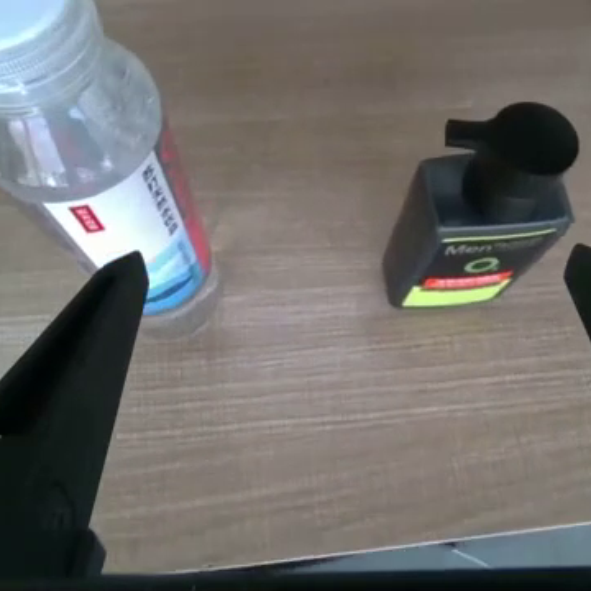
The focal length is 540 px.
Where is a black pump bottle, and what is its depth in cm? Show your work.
Position in the image: (480, 232)
Edges: (413, 183), (556, 240)
Apparent size = sqrt((556 - 413)**2 + (240 - 183)**2) = 154 px
Physical size ~ 7.2 cm
Distance = focal length * physical size / apparent size = 540 * 7.2 / 154 = 25.2 cm
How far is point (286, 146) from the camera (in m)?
0.367
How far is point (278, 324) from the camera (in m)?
0.320
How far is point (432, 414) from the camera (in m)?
0.307
